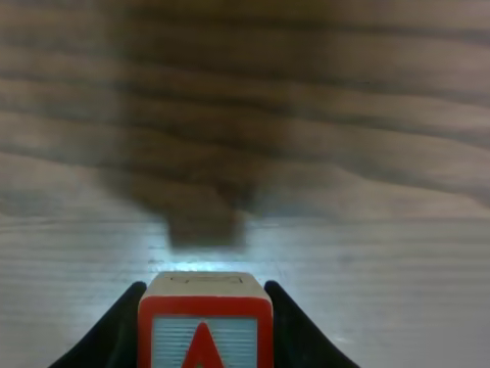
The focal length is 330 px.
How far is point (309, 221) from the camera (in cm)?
11.9
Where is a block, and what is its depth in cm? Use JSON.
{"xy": [204, 310], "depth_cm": 7.1}
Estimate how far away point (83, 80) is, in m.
0.106
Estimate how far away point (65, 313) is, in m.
0.131
